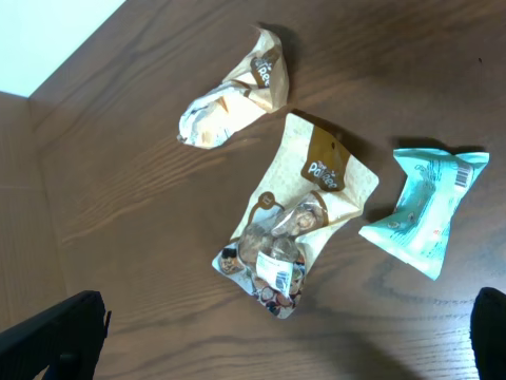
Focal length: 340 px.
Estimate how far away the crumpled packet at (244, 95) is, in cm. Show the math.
Actual size ≈ 16.2 cm
Endpoints: (199, 147), (282, 53)
Apparent size = √((282 − 199)² + (147 − 53)²) = 125 px
Distance from the camera = focal length × actual size / apparent size = 340 × 16.2 / 125 = 44.1 cm
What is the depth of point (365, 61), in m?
0.389
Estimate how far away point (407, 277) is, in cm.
36.4
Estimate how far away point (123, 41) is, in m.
0.594
